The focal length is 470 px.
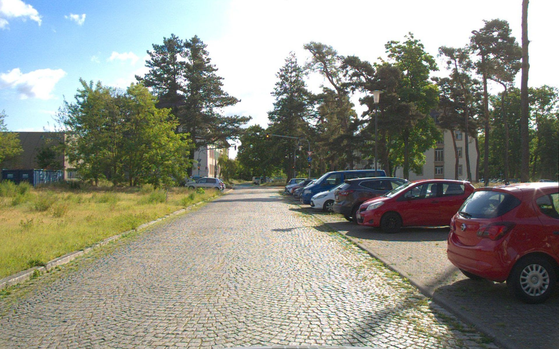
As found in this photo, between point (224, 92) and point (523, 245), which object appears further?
point (224, 92)

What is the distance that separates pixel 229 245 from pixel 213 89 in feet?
194

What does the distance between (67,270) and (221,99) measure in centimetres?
6362

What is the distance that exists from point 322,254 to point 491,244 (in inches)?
161

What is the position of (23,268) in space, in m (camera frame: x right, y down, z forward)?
(-4.26, 1.51, 7.68)

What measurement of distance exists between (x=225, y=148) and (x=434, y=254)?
188ft

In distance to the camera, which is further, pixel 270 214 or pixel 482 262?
pixel 270 214

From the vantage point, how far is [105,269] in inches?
322

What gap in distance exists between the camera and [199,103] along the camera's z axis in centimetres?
6277

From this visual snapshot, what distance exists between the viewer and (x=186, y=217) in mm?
19110

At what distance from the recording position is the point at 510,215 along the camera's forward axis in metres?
6.17

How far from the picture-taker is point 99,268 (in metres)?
8.29

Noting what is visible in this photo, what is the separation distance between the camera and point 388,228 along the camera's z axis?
44.7 feet

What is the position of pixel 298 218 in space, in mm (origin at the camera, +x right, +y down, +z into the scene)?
(587, 1786, 18880)

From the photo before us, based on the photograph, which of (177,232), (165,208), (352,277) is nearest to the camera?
(352,277)

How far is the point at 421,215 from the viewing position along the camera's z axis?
13.7m

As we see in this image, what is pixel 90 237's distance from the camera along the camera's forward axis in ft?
37.9

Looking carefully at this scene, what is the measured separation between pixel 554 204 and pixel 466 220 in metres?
1.36

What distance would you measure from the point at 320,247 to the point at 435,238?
3.69 meters

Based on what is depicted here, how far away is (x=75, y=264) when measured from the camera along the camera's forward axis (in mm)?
9038

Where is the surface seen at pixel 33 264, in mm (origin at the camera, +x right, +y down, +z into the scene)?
(-4245, 1501, 7967)

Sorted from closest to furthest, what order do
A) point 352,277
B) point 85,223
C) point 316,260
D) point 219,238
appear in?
point 352,277, point 316,260, point 219,238, point 85,223

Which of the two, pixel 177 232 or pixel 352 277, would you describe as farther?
pixel 177 232
